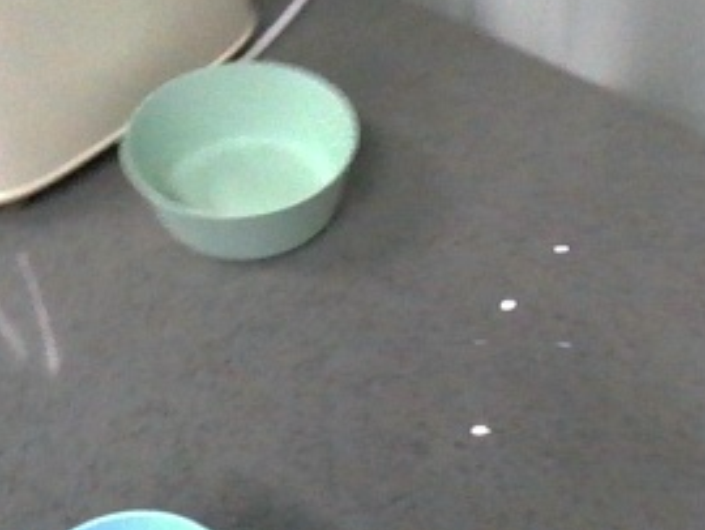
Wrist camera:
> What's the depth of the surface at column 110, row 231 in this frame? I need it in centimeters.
56.5 centimeters from the camera.
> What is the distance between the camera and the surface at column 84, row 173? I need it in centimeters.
I'd estimate 59.5 centimeters.
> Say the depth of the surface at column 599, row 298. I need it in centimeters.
53.0 centimeters from the camera.
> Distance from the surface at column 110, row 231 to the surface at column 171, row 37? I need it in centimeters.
My estimate is 11.2 centimeters.
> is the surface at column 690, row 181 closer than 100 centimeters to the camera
yes
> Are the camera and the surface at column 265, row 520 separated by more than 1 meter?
no
